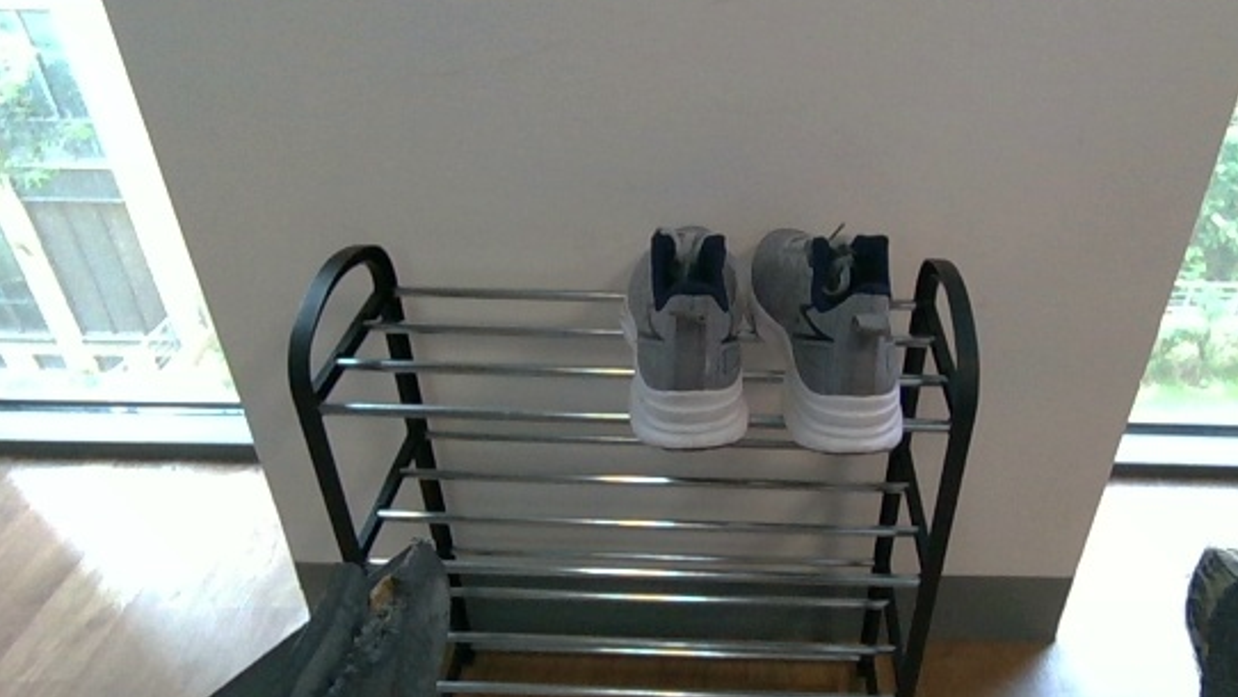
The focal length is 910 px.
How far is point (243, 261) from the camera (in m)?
0.732
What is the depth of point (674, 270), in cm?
63.6
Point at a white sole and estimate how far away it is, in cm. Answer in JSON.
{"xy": [827, 423], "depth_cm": 62.1}
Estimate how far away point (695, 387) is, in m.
0.629
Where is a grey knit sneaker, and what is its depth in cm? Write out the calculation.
Position in the image: (823, 289)
Edge pixels: (817, 238), (834, 452)
Apparent size = √((834 - 817)² + (452 - 238)²) = 215 px
True size ≈ 14.6 cm
Depth = focal length × true size / apparent size = 910 × 14.6 / 215 = 61.8 cm
